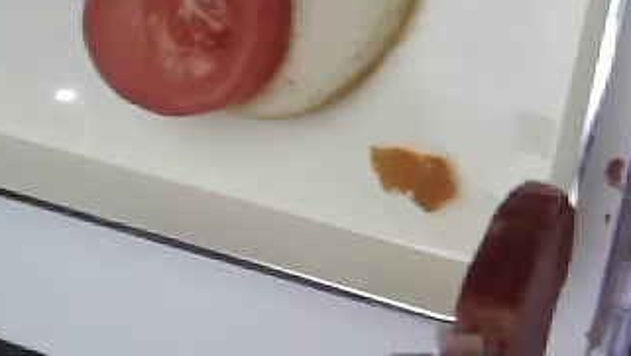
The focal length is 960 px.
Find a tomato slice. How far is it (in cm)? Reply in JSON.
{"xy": [185, 40], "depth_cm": 25.4}
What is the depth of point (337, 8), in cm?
25.4
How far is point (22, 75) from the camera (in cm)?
29.7
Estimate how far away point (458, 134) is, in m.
0.263
